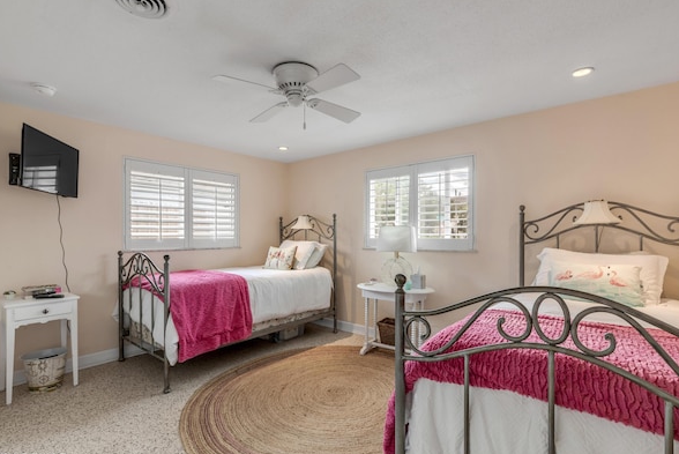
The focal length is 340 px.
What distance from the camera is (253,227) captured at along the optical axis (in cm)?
486

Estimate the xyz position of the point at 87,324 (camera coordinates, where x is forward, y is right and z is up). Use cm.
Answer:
(336, -246, -95)

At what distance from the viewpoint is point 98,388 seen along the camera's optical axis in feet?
9.31

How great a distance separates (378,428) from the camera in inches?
88.6

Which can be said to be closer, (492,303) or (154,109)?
(492,303)

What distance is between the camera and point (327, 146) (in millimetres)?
4369

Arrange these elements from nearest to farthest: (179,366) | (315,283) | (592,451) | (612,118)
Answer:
(592,451), (612,118), (179,366), (315,283)

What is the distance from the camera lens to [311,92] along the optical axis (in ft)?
7.62

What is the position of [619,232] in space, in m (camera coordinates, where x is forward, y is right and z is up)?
(2.75, 2.27, -0.05)

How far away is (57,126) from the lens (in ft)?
10.6

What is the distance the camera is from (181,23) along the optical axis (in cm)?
187

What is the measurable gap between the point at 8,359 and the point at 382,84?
349cm

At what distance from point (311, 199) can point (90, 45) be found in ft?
10.4

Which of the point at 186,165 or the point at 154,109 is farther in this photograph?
the point at 186,165

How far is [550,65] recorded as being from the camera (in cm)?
232

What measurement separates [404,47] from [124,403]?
3190 millimetres

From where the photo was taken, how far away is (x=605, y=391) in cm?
108

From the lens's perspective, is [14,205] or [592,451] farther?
[14,205]

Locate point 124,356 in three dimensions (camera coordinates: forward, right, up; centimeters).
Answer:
(351, -220, -133)

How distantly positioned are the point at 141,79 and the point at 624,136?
147 inches

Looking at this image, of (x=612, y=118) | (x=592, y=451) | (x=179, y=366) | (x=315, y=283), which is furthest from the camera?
(x=315, y=283)

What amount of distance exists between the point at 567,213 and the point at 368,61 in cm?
215

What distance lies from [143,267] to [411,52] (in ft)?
9.96
